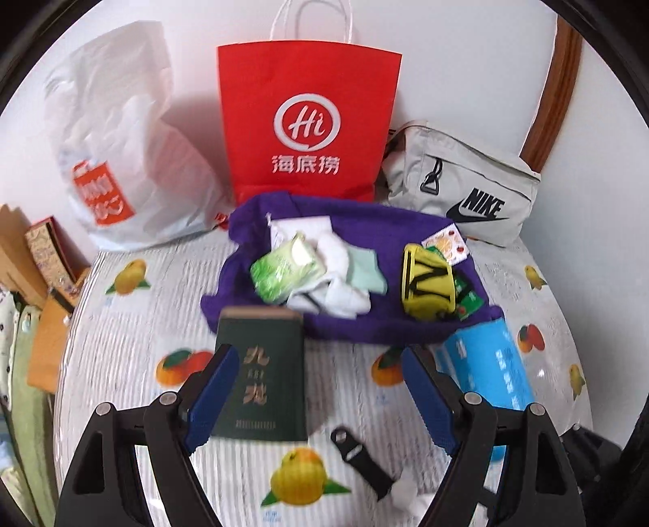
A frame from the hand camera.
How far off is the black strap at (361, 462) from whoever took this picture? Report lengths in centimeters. about 19.8 centimeters
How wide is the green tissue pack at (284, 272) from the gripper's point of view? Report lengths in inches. about 3.2 inches
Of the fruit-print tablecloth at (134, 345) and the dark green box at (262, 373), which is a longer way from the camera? the fruit-print tablecloth
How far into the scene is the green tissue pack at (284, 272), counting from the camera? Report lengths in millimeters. about 270 millimeters
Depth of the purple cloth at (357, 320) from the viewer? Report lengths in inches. about 10.0 inches
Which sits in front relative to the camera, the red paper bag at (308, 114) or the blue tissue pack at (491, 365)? the blue tissue pack
